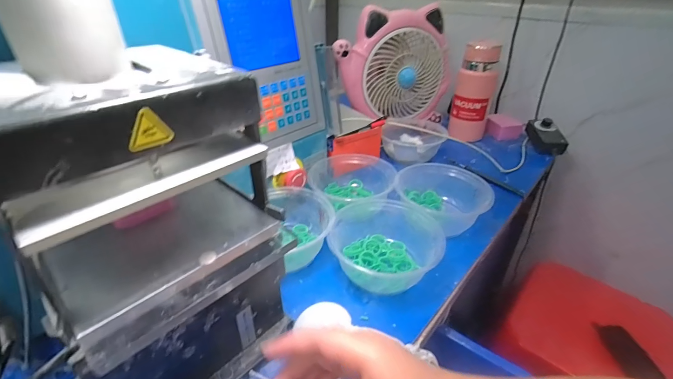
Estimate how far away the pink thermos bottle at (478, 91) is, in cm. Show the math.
Edges: (486, 40), (462, 141)
Real size ≈ 22.2 cm
Size in the image = sqrt((486 - 462)^2 + (141 - 40)^2) = 104 px
Focal length ≈ 330 px
Distance = focal length * real size / size in the image = 330 * 22.2 / 104 = 70.4 cm
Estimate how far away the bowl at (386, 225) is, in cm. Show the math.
Edges: (326, 242), (446, 242)
Real size ≈ 15.2 cm
Size in the image = 446 - 326 = 120 px
Distance = focal length * real size / size in the image = 330 * 15.2 / 120 = 41.8 cm
